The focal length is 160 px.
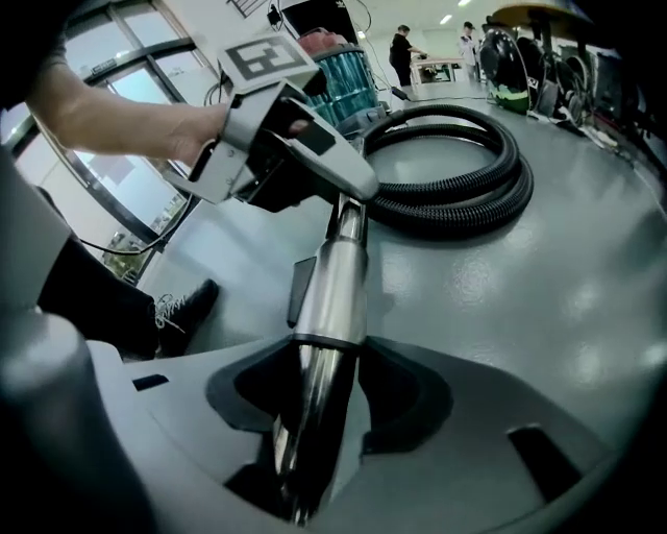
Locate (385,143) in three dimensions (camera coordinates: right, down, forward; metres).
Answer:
(0.172, -0.357, 0.401)

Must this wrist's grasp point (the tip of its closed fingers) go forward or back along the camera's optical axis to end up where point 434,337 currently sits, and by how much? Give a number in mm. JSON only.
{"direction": "forward", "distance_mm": 29}

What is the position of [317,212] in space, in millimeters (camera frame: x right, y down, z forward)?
(-25, -105, 333)

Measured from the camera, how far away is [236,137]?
85 millimetres

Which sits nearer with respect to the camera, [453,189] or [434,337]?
[434,337]

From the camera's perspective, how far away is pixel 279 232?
35.1cm

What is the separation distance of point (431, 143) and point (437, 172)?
0.565 ft

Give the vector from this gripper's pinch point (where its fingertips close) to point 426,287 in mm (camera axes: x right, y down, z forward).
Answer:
(122, -22, 60)

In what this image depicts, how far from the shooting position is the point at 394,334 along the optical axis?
15.4 cm

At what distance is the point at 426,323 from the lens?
0.146 meters

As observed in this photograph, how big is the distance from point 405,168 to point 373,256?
24.4 centimetres

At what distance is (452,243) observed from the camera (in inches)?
6.97

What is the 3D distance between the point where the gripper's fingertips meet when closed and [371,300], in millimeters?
99

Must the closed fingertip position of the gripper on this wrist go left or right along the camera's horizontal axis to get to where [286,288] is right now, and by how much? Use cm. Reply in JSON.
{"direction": "left", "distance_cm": 6.3}

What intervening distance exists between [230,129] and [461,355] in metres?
0.274

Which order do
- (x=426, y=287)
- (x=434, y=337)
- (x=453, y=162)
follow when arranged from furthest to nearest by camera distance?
(x=453, y=162)
(x=426, y=287)
(x=434, y=337)

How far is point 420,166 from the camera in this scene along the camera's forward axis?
0.954 feet

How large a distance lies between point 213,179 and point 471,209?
27.3 centimetres

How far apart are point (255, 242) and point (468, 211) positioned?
0.418 metres

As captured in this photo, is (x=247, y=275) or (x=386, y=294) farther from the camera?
(x=247, y=275)

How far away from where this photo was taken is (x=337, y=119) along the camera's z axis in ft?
1.413

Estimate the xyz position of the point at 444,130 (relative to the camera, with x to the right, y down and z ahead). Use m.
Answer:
(0.328, -0.368, 0.309)

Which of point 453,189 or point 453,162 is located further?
point 453,162

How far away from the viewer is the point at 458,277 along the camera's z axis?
15.4 cm

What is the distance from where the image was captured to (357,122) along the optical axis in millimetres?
416

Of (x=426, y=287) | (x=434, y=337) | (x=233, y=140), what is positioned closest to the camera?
(x=233, y=140)

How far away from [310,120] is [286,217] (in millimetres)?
289
